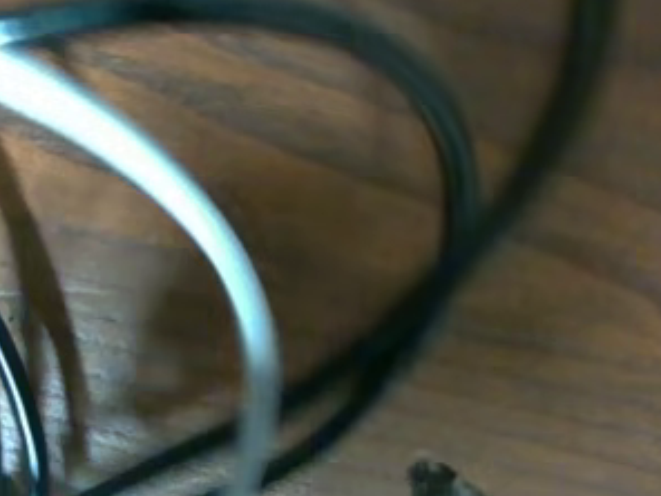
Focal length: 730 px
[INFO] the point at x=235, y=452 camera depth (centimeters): 13.2
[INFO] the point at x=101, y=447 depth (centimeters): 12.8
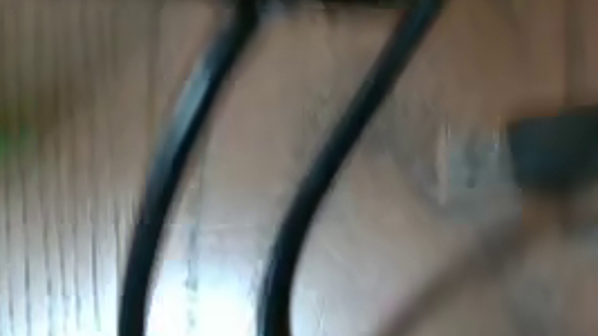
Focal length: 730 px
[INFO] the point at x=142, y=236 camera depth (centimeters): 17.9
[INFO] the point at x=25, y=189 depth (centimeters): 19.6
